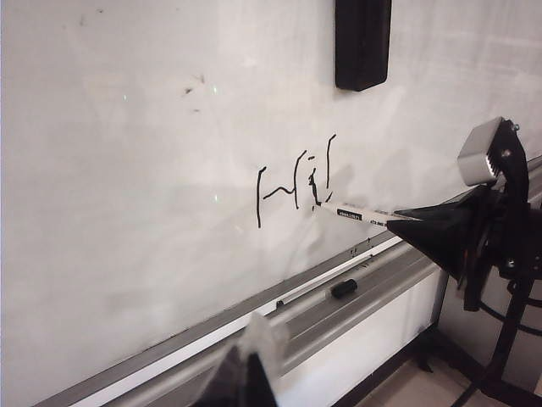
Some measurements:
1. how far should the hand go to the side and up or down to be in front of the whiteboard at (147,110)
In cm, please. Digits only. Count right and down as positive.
(-7.8, -11.1)
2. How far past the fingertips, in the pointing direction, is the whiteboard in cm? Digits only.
11.3
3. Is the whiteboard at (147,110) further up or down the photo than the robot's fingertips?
up
